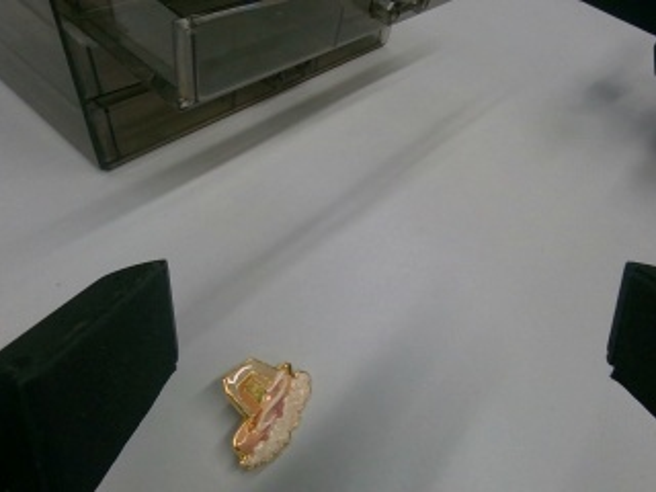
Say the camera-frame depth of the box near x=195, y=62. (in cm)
13.9
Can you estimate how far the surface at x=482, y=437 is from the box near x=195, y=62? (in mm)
170
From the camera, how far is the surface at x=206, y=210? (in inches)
8.6
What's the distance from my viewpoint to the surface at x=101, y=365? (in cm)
6.7
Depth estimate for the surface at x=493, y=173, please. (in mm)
275
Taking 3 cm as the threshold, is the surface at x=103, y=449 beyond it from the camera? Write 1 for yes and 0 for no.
1
